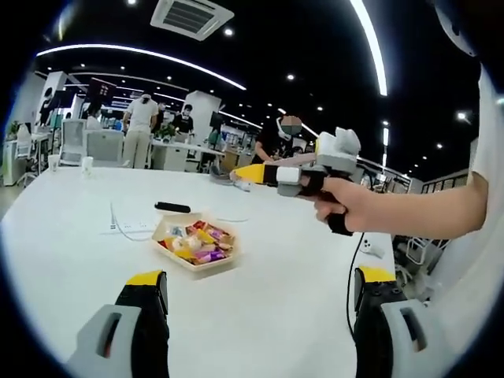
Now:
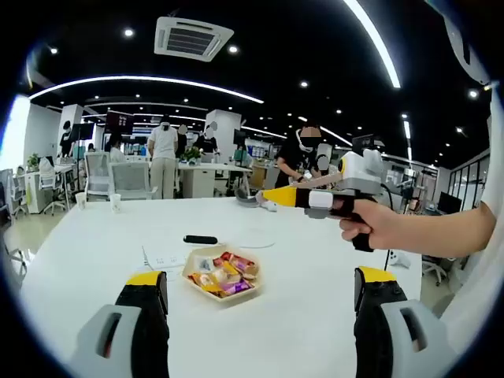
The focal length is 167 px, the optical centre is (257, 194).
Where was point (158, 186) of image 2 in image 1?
[130, 160]
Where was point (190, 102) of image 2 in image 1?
[173, 81]
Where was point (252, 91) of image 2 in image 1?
[237, 77]
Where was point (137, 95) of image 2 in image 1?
[122, 67]
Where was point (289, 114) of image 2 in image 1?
[269, 104]
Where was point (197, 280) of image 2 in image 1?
[169, 245]
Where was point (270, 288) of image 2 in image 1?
[247, 260]
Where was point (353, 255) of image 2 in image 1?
[329, 238]
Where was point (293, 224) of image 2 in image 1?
[267, 203]
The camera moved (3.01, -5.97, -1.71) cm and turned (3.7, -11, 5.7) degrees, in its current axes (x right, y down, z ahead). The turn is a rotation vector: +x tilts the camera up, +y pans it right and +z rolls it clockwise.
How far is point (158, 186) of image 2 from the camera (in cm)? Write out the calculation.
In image 1: (130, 160)
Lens distortion: too large to triangulate
Depth ≈ 204.6 cm
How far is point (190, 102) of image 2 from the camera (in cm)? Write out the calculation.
In image 1: (173, 81)
Lens distortion: too large to triangulate
Depth ≈ 476.5 cm
